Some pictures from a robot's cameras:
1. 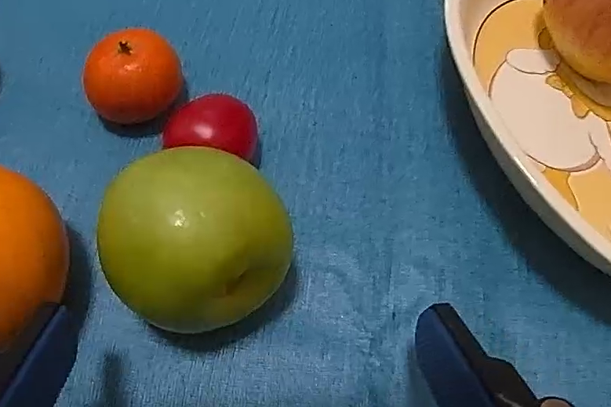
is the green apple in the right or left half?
left
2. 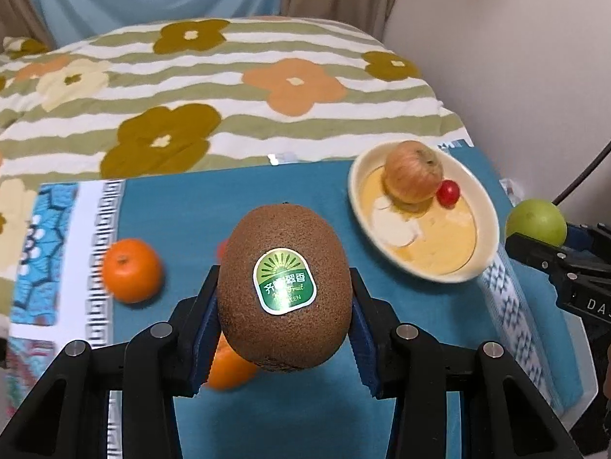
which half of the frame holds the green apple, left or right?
right
